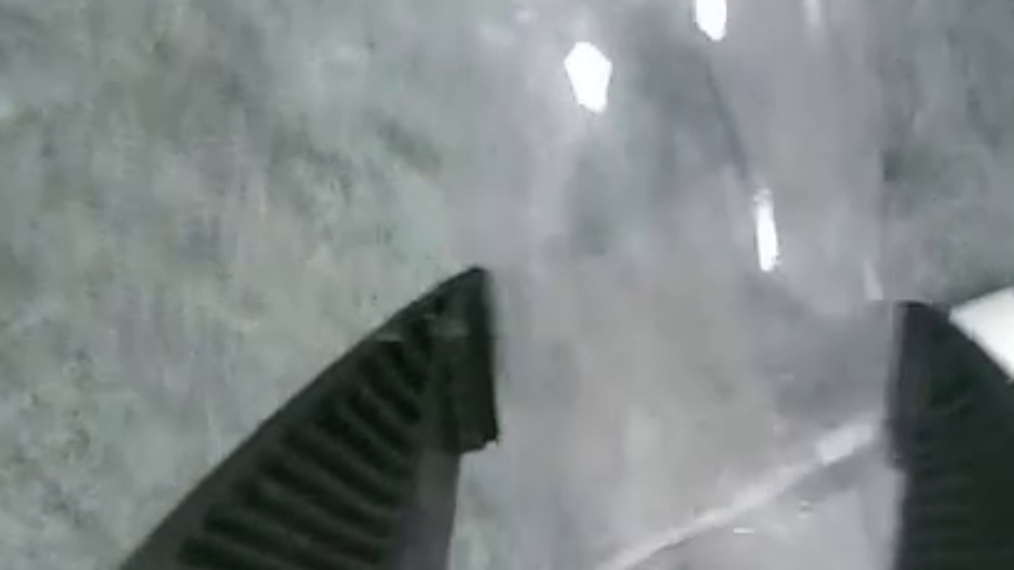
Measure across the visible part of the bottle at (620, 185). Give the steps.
Actual size ≈ 5.8 cm
Edge pixels: (464, 189), (878, 179)
Size in the image = √((878 − 464)² + (189 − 179)²) = 414 px
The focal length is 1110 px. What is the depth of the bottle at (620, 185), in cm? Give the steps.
Depth = focal length × actual size / size in the image = 1110 × 5.8 / 414 = 15.6 cm
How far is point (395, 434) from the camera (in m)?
0.107
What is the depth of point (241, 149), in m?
0.157
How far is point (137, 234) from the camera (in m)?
0.164
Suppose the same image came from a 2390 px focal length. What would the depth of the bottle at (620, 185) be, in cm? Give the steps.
Depth = focal length × actual size / size in the image = 2390 × 5.8 / 414 = 33.5 cm
